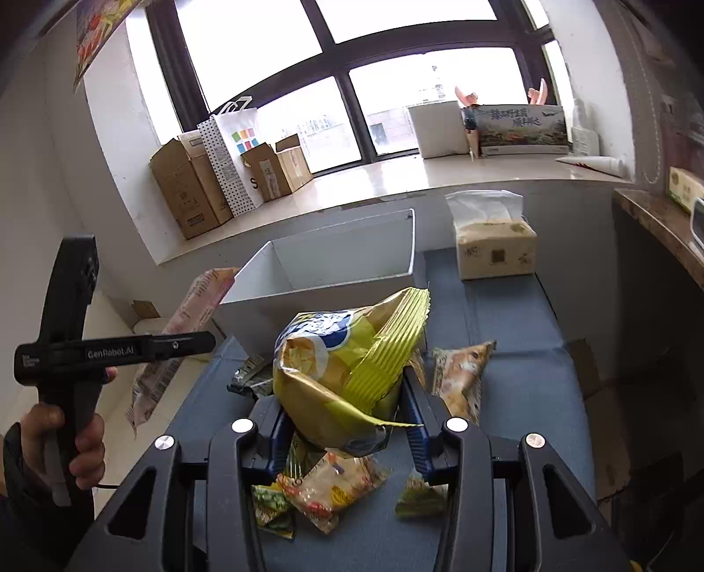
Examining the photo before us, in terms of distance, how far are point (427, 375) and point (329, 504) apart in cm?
18.3

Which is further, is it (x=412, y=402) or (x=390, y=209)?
(x=390, y=209)

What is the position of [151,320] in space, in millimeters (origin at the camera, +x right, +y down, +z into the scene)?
(-961, 78, 1082)

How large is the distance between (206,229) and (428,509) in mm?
1052

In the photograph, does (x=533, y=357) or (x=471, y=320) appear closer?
(x=533, y=357)

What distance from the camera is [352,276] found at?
51.7cm

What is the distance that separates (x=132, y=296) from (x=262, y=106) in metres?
1.10

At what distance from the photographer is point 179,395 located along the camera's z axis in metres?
0.81

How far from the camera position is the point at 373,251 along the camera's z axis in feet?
1.56

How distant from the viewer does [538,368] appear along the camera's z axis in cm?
25.1

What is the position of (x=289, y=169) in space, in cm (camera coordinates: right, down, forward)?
(-20.4, -48.1, 86.6)

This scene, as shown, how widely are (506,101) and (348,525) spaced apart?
1.23 meters

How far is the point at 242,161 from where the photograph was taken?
818 mm

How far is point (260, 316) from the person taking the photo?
13.91 inches

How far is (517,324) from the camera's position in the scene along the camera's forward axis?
312mm

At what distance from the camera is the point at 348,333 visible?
97mm

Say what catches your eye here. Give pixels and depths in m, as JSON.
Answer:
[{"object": "yellow chip bag", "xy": [348, 361], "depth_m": 0.091}]

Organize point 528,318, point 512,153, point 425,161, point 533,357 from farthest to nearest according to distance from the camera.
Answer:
1. point 425,161
2. point 512,153
3. point 528,318
4. point 533,357
